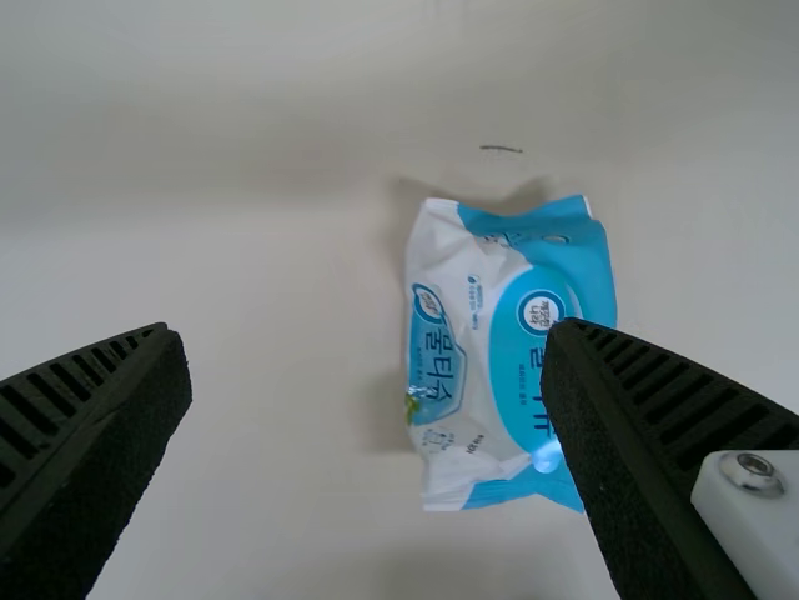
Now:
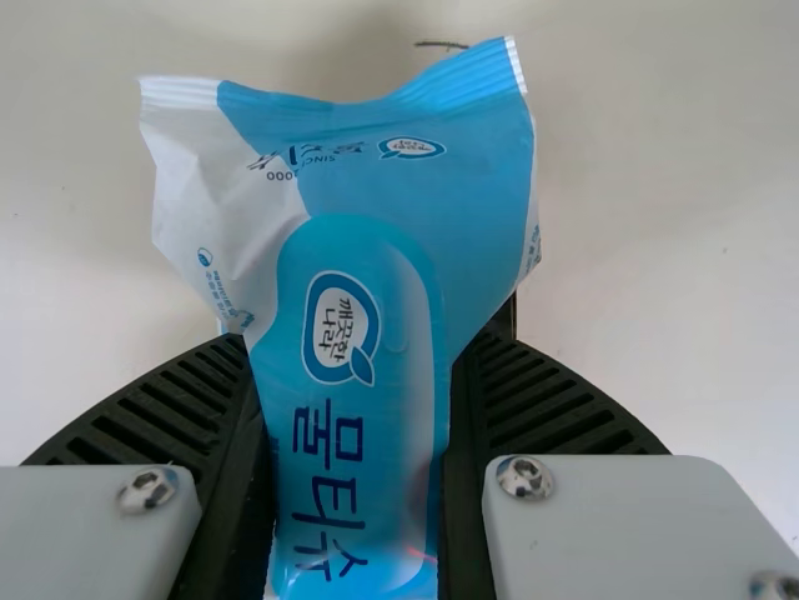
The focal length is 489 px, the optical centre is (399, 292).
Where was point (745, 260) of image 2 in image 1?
[667, 266]
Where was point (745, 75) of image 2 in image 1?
[651, 165]
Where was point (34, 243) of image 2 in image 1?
[227, 285]
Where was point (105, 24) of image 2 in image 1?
[286, 139]
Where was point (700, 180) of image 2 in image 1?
[638, 222]
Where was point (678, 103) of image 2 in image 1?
[620, 180]
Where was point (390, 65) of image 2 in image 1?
[464, 162]
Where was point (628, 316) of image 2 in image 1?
hidden
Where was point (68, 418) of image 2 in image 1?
[245, 416]
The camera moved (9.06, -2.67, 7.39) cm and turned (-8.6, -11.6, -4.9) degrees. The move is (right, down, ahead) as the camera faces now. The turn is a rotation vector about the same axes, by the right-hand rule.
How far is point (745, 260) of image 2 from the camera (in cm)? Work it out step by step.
Match in image 1: (667, 266)
Lens distortion: small
With the camera's turn undone = (667, 266) rotated by (8.6, 11.6, 4.9) degrees = (826, 213)
Shift in x = 826 - 745 = 81 px
Pixels from centre = 826 - 399 = 427 px
Depth = (focal length * move right - pixels from centre * move ahead) / shift = (489 * 9.06 - 427 * 7.39) / 81 = (4430.34 - 3155.53) / 81 = 1274.81 / 81 = 15.7 cm
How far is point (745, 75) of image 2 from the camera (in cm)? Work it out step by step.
Match in image 1: (651, 165)
Lens distortion: small
With the camera's turn undone = (651, 165) rotated by (8.6, 11.6, 4.9) degrees = (829, 89)
Shift in x = 829 - 745 = 84 px
Pixels from centre = 829 - 399 = 430 px
Depth = (focal length * move right - pixels from centre * move ahead) / shift = (489 * 9.06 - 430 * 7.39) / 84 = (4430.34 - 3177.7) / 84 = 1252.64 / 84 = 14.9 cm
